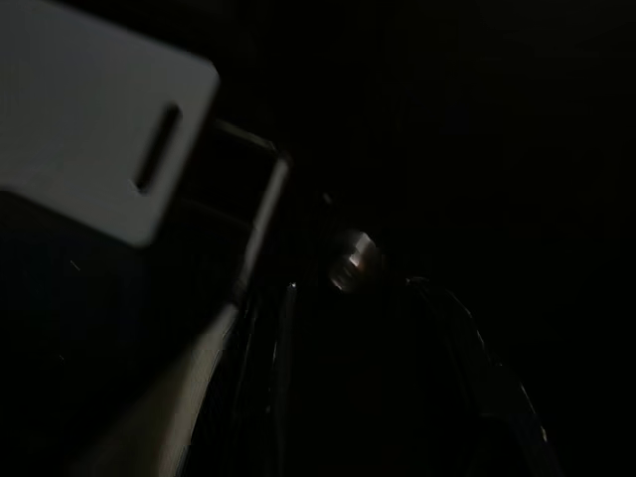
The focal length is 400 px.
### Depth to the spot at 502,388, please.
~7 cm

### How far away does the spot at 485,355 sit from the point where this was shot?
~7 cm

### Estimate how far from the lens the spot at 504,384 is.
~7 cm

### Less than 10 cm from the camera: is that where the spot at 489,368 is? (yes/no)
yes

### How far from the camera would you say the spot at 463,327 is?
~8 cm

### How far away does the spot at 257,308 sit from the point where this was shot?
~9 cm

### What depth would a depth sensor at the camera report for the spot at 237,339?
~8 cm

